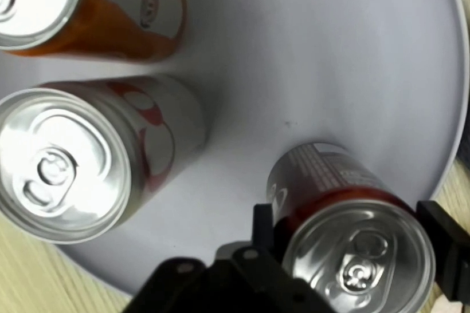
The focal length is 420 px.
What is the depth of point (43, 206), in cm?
14.5
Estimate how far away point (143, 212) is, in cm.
25.7
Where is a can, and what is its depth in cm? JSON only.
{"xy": [88, 143], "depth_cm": 13.8}
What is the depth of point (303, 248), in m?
0.144
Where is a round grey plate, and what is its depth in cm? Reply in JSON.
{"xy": [325, 60], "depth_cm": 22.5}
